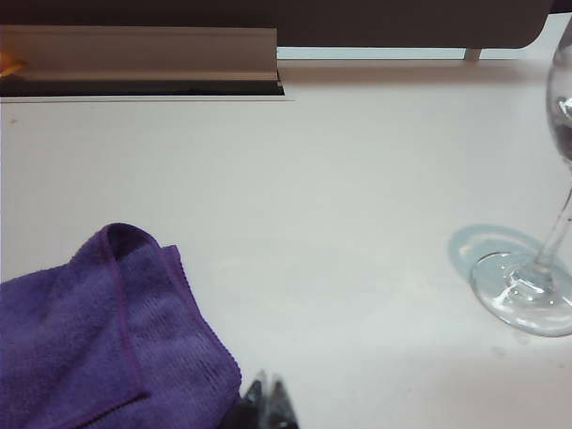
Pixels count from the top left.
Tell me whether the jaws would still fall short of the purple cloth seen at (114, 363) once pushed 7 cm along their axis. (yes/no) yes
How far should the hand move laterally to line up with the purple cloth? No need to be exact. Close to 9 cm to the left.
